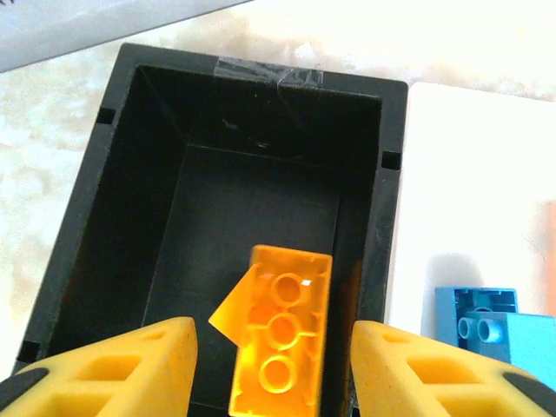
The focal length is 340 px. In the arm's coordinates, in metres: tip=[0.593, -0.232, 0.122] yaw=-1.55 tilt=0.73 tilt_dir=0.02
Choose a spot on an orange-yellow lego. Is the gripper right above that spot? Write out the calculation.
Orange-yellow lego: pixel (282, 334)
Going straight down, the gripper lands at: (274, 328)
Gap right in the image: about 0.003 m
Gap up in the image: about -0.002 m
Image right, in the arm's axes = (cos(yaw), sin(yaw)) = (cos(-1.55), sin(-1.55)) = (0.021, -1.000)
Image up, in the arm's axes = (-sin(yaw), cos(yaw)) = (1.000, 0.021)
Move = gap right * image right + gap up * image up = 0.003 * (0.021, -1.000) + (-0.002) * (1.000, 0.021) = (-0.002, -0.003) m
Goal = tip + move = (0.593, -0.232) + (-0.002, -0.003) = (0.591, -0.235) m
Distance to move = sqrt((-0.002)^2 + (-0.003)^2) = 0.004 m
Lined up (within 0.02 m)? 0.004 < 0.02, so yes
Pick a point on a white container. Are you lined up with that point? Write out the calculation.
White container: pixel (469, 174)
Going straight down, the gripper lands at: (274, 328)
Gap right in the image: about 0.117 m
Gap up in the image: about 0.086 m
Image right, in the arm's axes = (cos(yaw), sin(yaw)) = (cos(-1.55), sin(-1.55)) = (0.021, -1.000)
Image up, in the arm's axes = (-sin(yaw), cos(yaw)) = (1.000, 0.021)
Move = gap right * image right + gap up * image up = 0.117 * (0.021, -1.000) + 0.086 * (1.000, 0.021) = (0.088, -0.115) m
Goal = tip + move = (0.593, -0.232) + (0.088, -0.115) = (0.681, -0.347) m
Distance to move = sqrt(0.088^2 + (-0.115)^2) = 0.145 m
Lined up (within 0.02 m)? 0.145 >= 0.02, so no
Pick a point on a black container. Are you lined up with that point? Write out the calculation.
Black container: pixel (261, 78)
Going straight down, the gripper lands at: (274, 328)
Gap right in the image: about -0.007 m
Gap up in the image: about 0.098 m
Image right, in the arm's axes = (cos(yaw), sin(yaw)) = (cos(-1.55), sin(-1.55)) = (0.021, -1.000)
Image up, in the arm's axes = (-sin(yaw), cos(yaw)) = (1.000, 0.021)
Move = gap right * image right + gap up * image up = -0.007 * (0.021, -1.000) + 0.098 * (1.000, 0.021) = (0.098, 0.009) m
Goal = tip + move = (0.593, -0.232) + (0.098, 0.009) = (0.691, -0.223) m
Distance to move = sqrt(0.098^2 + 0.009^2) = 0.098 m
Lined up (within 0.02 m)? 0.098 >= 0.02, so no
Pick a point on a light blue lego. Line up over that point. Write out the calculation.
Light blue lego: pixel (486, 334)
Going straight down, the gripper lands at: (274, 328)
Gap right in the image: about 0.091 m
Gap up in the image: about -0.003 m
Image right, in the arm's axes = (cos(yaw), sin(yaw)) = (cos(-1.55), sin(-1.55)) = (0.021, -1.000)
Image up, in the arm's axes = (-sin(yaw), cos(yaw)) = (1.000, 0.021)
Move = gap right * image right + gap up * image up = 0.091 * (0.021, -1.000) + (-0.003) * (1.000, 0.021) = (-0.001, -0.091) m
Goal = tip + move = (0.593, -0.232) + (-0.001, -0.091) = (0.592, -0.323) m
Distance to move = sqrt((-0.001)^2 + (-0.091)^2) = 0.091 m
Already lined up (within 0.02 m)? 0.091 >= 0.02, so no
